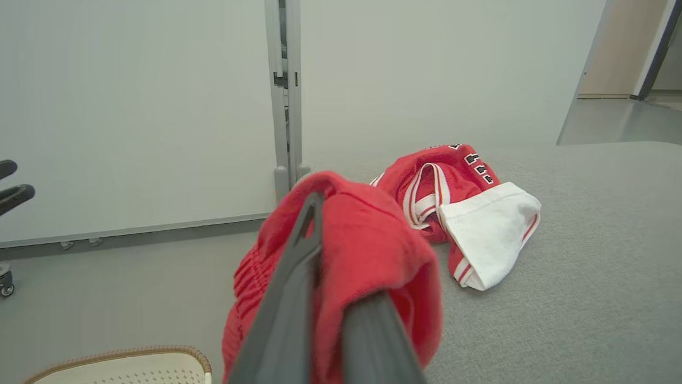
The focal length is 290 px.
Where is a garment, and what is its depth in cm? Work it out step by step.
Location: (474, 212)
Endpoints: (418, 152), (515, 261)
Apparent size = sqrt((515 - 418)^2 + (261 - 152)^2) = 146 px
Physical size ≈ 16.6 cm
Depth = focal length * physical size / apparent size = 290 * 16.6 / 146 = 33.0 cm
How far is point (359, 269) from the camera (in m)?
0.07
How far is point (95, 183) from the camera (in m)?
0.78
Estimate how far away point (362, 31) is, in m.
0.75
